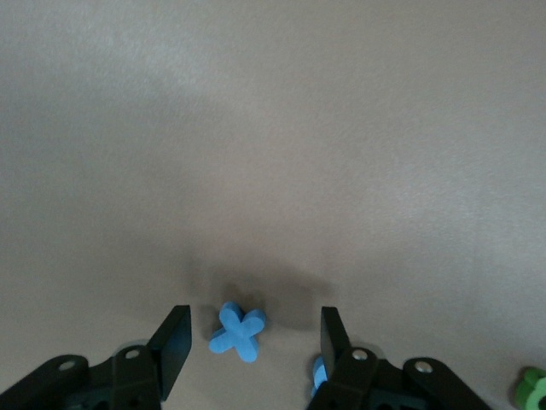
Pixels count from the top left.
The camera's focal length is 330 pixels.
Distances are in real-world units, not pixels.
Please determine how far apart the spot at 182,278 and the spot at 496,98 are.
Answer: ~17.1 centimetres
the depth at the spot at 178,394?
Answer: Roughly 17.3 centimetres from the viewpoint.
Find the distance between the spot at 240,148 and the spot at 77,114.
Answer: Estimated: 7.8 centimetres.
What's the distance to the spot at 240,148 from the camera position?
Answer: About 15.5 centimetres from the camera.
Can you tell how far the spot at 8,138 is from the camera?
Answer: That's 15.6 centimetres.
